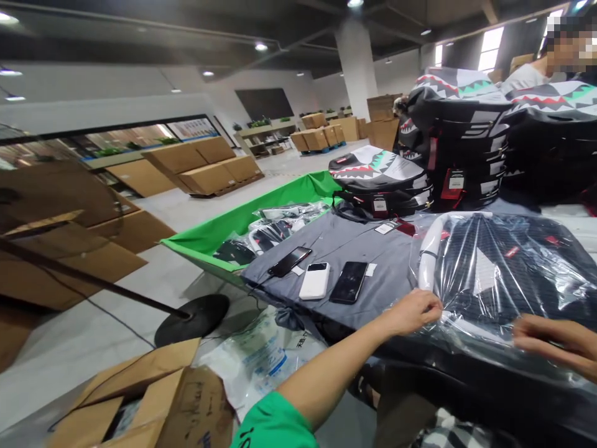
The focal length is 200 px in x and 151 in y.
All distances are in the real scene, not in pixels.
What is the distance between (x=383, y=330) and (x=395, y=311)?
4.1 cm

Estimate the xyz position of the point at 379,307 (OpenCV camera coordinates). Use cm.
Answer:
(19.7, 27.9, 44.8)

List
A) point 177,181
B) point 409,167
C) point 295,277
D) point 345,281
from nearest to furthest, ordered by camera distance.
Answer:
point 345,281
point 295,277
point 409,167
point 177,181

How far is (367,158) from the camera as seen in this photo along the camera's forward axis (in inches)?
37.20

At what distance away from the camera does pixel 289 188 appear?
251.2 centimetres

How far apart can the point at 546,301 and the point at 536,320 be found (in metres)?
0.175

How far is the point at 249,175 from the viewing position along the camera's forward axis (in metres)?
5.058

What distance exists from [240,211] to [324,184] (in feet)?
3.637

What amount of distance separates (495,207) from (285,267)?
34.87 inches

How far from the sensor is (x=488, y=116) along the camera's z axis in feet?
1.531

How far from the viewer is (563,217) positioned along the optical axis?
1.416 feet

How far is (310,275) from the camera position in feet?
2.069

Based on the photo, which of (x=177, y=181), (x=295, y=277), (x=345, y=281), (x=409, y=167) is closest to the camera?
(x=345, y=281)

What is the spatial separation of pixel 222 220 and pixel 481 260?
204.6cm

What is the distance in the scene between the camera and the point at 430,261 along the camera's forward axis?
0.438 metres

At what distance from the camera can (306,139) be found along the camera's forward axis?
601.2 centimetres

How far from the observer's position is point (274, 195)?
2.396 m

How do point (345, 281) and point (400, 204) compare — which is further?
point (400, 204)

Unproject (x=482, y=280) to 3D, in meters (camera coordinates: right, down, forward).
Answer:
(0.396, 0.168, 0.330)

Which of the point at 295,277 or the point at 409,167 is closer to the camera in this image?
the point at 295,277

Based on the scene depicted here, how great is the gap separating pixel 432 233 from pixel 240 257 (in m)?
1.478

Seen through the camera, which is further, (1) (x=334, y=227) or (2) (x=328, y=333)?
(1) (x=334, y=227)

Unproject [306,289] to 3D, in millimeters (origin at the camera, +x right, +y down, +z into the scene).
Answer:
(26, 255, 585)
